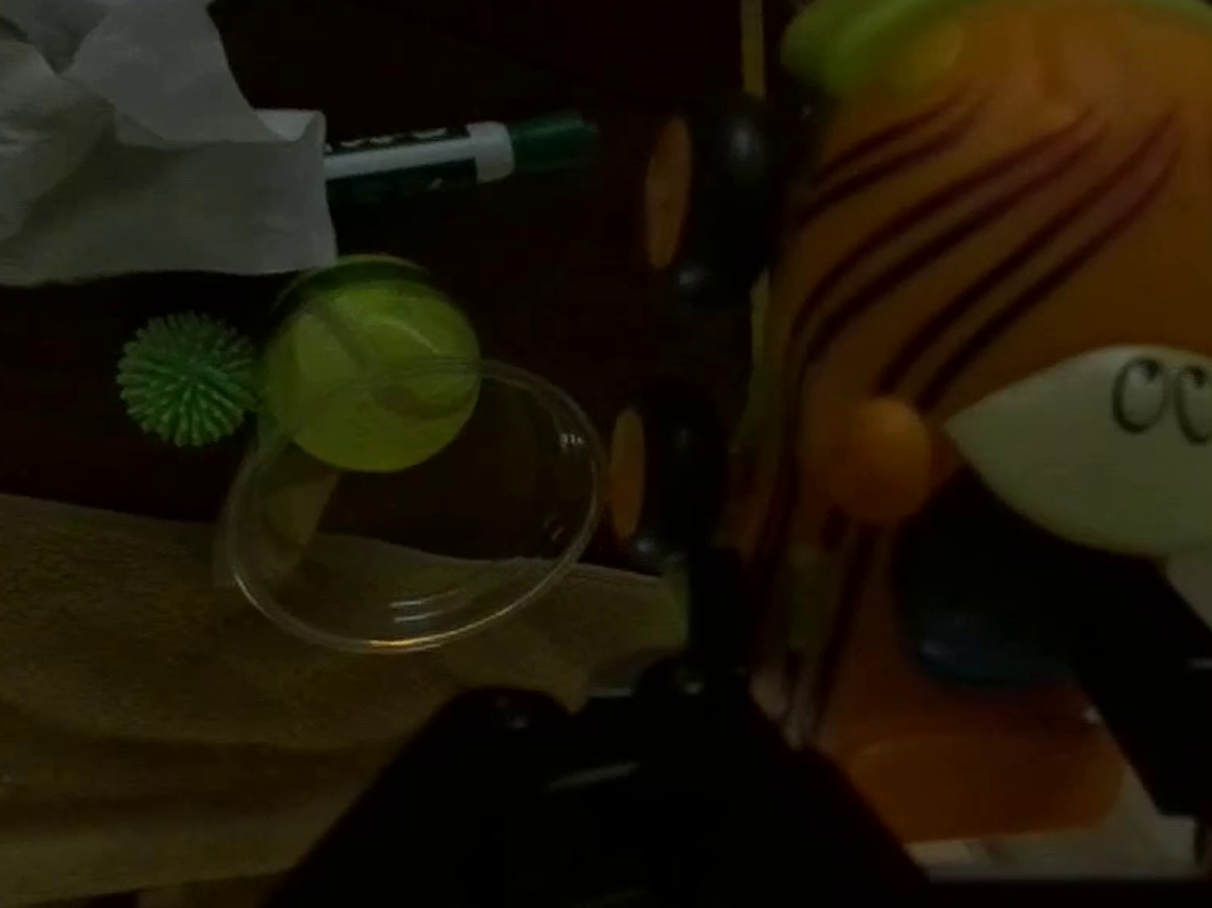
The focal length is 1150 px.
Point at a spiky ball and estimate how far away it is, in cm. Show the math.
Pixel: (190, 379)
Edges: (187, 313), (187, 446)
Size in pixels = 446 - 313 = 133 px
Real size ≈ 3.8 cm
Depth = focal length × real size / size in pixels = 1150 × 3.8 / 133 = 32.9 cm
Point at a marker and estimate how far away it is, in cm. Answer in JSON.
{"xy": [425, 162], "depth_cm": 33.0}
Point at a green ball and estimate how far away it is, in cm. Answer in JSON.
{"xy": [376, 384], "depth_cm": 31.3}
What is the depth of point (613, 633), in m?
0.505
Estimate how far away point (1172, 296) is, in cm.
13.2
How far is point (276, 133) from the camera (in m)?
0.292
